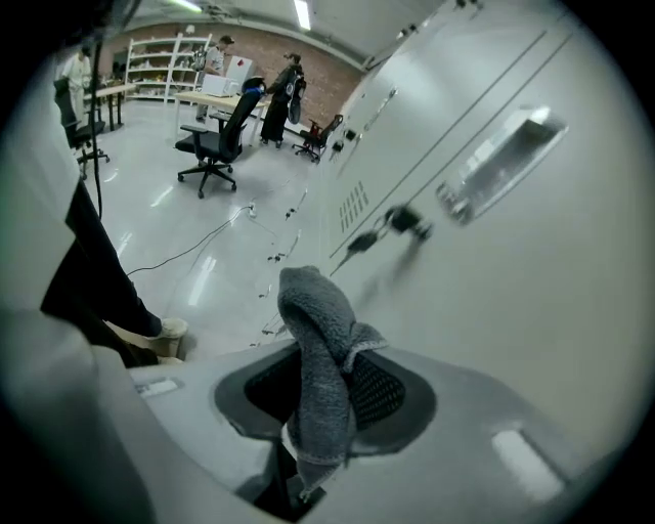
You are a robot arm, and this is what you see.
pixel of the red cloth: red cloth not found
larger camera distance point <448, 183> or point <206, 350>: point <206, 350>
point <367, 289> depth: 15.4 cm
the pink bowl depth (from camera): pink bowl not visible
